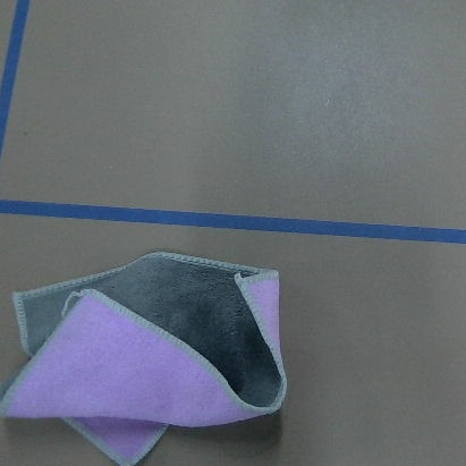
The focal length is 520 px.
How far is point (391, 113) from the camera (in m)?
0.39
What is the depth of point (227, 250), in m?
0.38
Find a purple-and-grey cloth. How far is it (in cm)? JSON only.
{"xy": [143, 346], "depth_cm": 32.4}
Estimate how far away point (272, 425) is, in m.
0.36
